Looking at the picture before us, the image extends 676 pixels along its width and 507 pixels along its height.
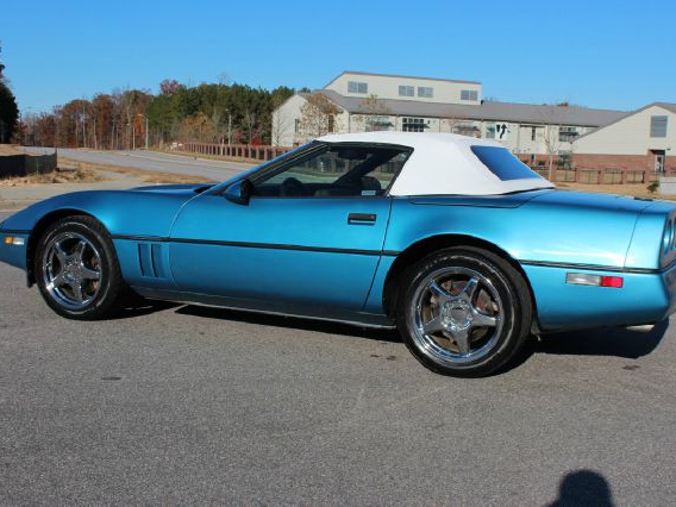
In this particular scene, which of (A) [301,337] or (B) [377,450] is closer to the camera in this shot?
(B) [377,450]

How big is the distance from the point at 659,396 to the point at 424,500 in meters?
1.83

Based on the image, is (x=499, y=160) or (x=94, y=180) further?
(x=94, y=180)

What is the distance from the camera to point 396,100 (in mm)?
76225

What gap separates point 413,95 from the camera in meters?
77.1

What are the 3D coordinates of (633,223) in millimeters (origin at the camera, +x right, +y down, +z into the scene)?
(1574, -162, 3940)

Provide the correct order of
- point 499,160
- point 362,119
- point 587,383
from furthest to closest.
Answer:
point 362,119, point 499,160, point 587,383

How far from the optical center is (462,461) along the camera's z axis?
3078mm

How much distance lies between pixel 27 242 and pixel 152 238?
3.64 ft

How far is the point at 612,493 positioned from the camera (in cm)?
279

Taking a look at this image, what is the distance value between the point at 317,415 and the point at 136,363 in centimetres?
135

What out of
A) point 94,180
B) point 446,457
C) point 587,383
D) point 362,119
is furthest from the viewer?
point 362,119

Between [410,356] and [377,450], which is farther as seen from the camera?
[410,356]

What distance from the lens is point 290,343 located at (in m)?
4.86

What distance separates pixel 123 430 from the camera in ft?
11.0

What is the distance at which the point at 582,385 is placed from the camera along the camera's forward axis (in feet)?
13.5

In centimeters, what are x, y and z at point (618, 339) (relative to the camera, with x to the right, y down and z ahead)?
(194, 60, 513)

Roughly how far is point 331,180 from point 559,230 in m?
1.55

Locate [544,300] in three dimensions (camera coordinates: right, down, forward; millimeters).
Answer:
(1118, 254, 4018)

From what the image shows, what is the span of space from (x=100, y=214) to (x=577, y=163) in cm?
7046

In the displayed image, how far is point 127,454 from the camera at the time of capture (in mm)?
3108

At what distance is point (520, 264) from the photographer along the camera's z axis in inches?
159

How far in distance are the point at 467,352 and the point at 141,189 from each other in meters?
2.78
